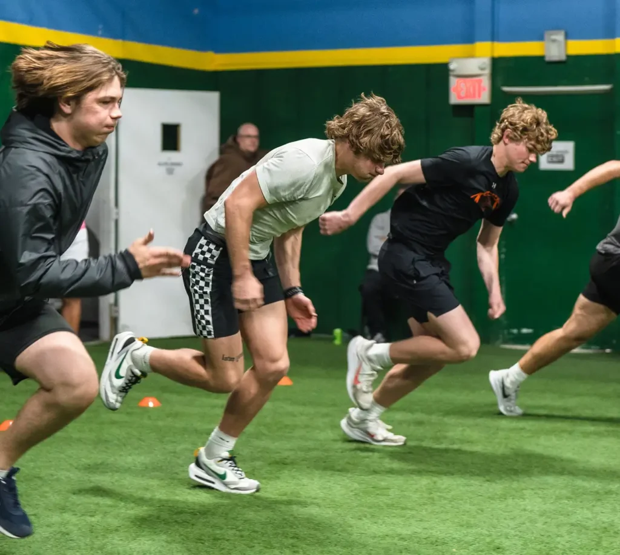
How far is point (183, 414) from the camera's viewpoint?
6223 millimetres

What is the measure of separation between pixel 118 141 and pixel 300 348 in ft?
8.01

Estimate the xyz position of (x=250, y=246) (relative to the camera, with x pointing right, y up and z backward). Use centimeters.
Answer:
(-24, 12, -428)

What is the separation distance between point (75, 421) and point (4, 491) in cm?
238

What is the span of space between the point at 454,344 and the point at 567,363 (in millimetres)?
3637

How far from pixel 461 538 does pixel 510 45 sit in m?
6.34

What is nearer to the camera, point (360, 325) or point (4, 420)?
point (4, 420)

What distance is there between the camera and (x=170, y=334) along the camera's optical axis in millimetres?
10047

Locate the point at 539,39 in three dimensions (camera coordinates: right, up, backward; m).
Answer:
(1.96, 2.03, -9.21)

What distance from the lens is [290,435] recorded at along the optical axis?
18.6ft

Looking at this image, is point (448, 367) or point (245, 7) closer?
point (448, 367)

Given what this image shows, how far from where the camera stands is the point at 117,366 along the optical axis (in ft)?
16.0

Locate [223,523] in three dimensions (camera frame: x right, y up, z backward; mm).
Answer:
(-322, -912, -4004)

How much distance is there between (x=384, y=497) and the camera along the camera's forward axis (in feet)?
14.4

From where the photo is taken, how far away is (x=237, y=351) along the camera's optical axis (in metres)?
4.31

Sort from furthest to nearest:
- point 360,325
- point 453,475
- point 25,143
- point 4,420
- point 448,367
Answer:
point 360,325
point 448,367
point 4,420
point 453,475
point 25,143

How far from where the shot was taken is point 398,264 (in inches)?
209

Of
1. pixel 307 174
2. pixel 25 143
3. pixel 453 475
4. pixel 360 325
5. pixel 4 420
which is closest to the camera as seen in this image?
pixel 25 143

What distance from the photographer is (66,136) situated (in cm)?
340

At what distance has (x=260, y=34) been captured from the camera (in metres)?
10.4

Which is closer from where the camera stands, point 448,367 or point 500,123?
point 500,123

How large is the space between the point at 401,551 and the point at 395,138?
1514mm

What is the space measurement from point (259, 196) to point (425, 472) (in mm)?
1575
